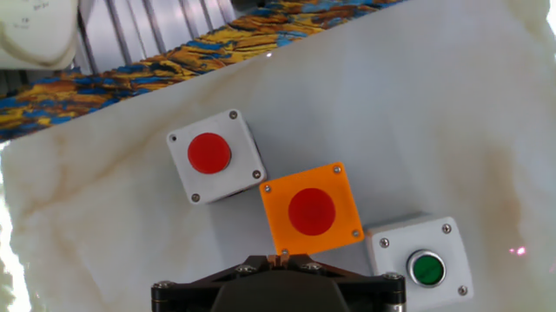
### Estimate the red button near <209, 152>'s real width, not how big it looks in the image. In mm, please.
35 millimeters

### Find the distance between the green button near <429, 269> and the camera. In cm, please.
The depth is 32.1 centimeters.

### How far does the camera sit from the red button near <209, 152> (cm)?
I'd estimate 32.5 centimeters.

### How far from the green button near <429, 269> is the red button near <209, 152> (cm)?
20.3 centimeters or so.

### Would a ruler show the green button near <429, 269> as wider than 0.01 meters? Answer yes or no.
yes

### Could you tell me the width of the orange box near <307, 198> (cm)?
It measures about 7.8 centimeters.

